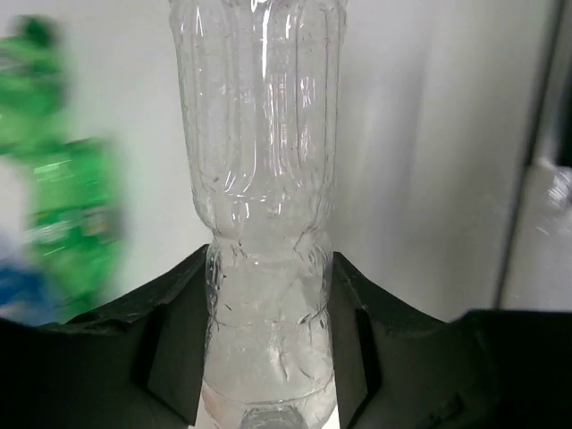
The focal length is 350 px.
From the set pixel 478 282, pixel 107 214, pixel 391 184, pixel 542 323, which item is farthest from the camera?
pixel 107 214

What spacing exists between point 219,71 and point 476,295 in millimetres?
197

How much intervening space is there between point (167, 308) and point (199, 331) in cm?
3.6

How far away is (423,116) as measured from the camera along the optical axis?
0.782 ft

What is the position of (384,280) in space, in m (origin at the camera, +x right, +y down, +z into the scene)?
(0.066, 0.042, 0.235)

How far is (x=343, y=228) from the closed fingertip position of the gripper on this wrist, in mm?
110

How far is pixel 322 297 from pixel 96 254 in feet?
0.761

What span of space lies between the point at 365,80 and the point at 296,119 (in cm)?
16.0

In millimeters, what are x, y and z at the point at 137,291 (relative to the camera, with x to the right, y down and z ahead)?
(-40, 20, 95)

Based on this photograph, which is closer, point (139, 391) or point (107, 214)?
point (139, 391)

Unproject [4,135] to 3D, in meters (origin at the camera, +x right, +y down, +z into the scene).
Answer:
(-0.254, -0.074, 0.312)

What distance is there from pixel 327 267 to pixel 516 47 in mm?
206

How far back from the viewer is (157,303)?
0.280 feet

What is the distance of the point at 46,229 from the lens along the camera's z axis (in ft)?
0.901

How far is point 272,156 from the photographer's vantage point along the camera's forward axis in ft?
0.401

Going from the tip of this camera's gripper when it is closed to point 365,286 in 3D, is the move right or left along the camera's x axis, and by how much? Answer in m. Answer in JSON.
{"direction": "right", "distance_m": 0.029}

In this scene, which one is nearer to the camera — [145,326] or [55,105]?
[145,326]

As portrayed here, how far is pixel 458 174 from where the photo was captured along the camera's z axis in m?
0.226

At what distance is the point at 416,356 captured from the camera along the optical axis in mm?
48

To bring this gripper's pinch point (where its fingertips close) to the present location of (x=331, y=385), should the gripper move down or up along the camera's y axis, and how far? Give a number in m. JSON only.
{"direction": "down", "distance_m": 0.049}

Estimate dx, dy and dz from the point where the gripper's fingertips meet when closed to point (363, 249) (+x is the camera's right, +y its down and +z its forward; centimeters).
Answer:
(5.9, 0.5, 9.2)

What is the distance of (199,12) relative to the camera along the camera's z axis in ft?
0.365

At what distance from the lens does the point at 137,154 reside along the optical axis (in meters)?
0.320

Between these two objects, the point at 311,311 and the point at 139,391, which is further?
the point at 311,311

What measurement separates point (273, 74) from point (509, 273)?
18.6cm

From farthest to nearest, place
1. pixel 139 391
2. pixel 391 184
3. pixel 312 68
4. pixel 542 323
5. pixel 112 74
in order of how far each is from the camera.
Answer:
pixel 112 74 > pixel 391 184 > pixel 312 68 > pixel 139 391 > pixel 542 323

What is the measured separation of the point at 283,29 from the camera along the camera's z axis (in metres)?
0.111
